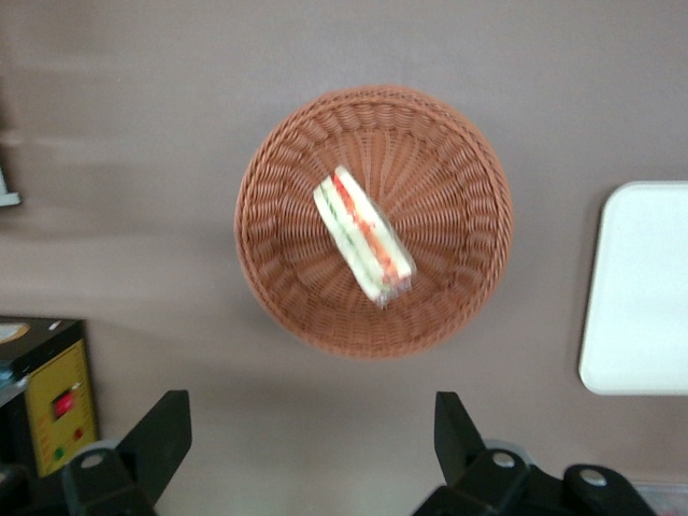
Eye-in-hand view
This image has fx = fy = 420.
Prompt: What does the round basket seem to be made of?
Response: It seems to be made of woven wicker or a wicker-like material.

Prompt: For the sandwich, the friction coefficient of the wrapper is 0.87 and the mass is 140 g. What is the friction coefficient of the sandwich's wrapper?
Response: The friction coefficient of the sandwich's wrapper is 0.87.

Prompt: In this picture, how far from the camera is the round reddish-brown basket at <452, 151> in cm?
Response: 44.1

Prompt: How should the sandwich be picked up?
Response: Grip it gently by its sides so the soft bread and filling don't get squashed.

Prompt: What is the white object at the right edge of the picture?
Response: It looks like a white rectangular tray with rounded corners.

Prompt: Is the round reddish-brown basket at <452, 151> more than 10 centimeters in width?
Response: Yes.

